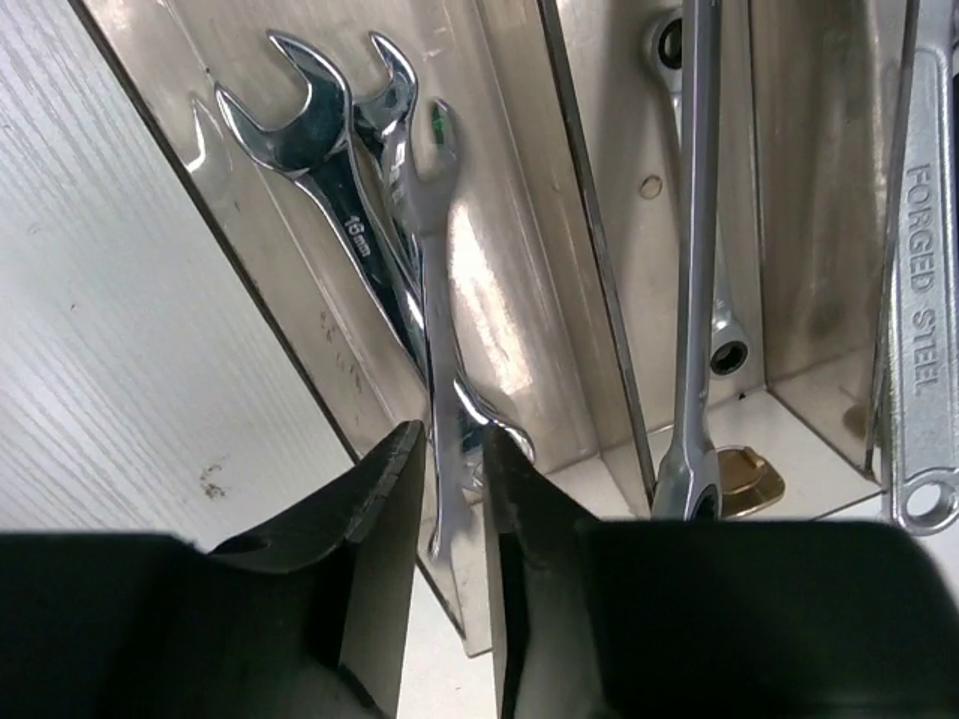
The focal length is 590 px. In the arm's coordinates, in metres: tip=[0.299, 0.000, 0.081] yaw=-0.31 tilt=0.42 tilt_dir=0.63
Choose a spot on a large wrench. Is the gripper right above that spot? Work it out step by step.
Large wrench: at (920, 457)
Spot straight below the gripper: (412, 329)
Offset right in the picture ≈ 0.156 m
Offset up in the picture ≈ -0.032 m
Picture right, in the arm's axes = (cos(yaw), sin(yaw)) = (cos(-0.31), sin(-0.31)) = (0.952, -0.305)
Picture up, in the arm's axes = (-sin(yaw), cos(yaw)) = (0.305, 0.952)
Move = offset right * picture right + offset up * picture up = 0.156 * (0.952, -0.305) + (-0.032) * (0.305, 0.952) = (0.139, -0.078) m
Goal = tip + move = (0.299, 0.000) + (0.139, -0.078) = (0.438, -0.078) m
Distance to move = sqrt(0.139^2 + (-0.078)^2) = 0.159 m
Lined up (within 0.02 m)? 0.159 >= 0.02, so no
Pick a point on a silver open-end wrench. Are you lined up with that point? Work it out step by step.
Silver open-end wrench: at (417, 201)
Spot straight below the gripper: (412, 329)
Offset right in the picture ≈ 0.003 m
Offset up in the picture ≈ 0.042 m
Picture right, in the arm's axes = (cos(yaw), sin(yaw)) = (cos(-0.31), sin(-0.31)) = (0.952, -0.305)
Picture up, in the arm's axes = (-sin(yaw), cos(yaw)) = (0.305, 0.952)
Move = offset right * picture right + offset up * picture up = 0.003 * (0.952, -0.305) + 0.042 * (0.305, 0.952) = (0.016, 0.039) m
Goal = tip + move = (0.299, 0.000) + (0.016, 0.039) = (0.315, 0.039) m
Distance to move = sqrt(0.016^2 + 0.039^2) = 0.042 m
Lined up (within 0.02 m)? 0.042 >= 0.02, so no
